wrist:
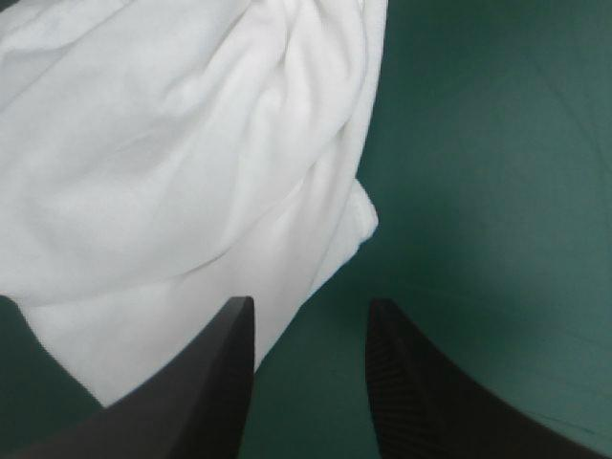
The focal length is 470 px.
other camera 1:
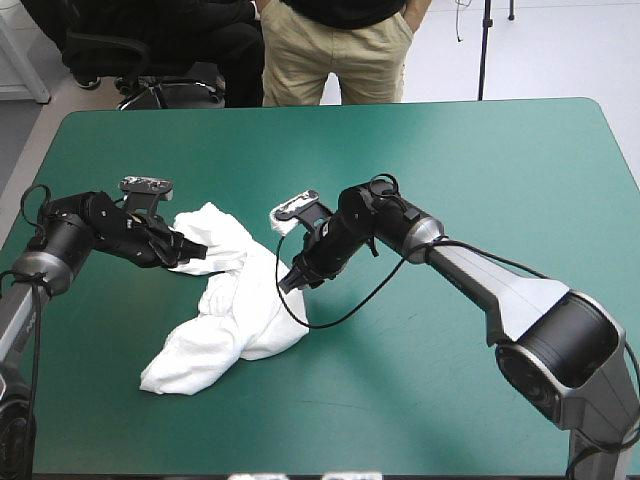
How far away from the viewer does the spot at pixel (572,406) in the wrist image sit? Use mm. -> 159
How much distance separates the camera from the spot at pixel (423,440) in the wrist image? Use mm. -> 71
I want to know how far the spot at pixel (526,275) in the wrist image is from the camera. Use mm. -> 162
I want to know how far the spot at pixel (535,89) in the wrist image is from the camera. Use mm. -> 161
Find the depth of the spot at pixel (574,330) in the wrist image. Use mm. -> 159
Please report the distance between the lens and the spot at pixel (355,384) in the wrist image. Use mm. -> 174
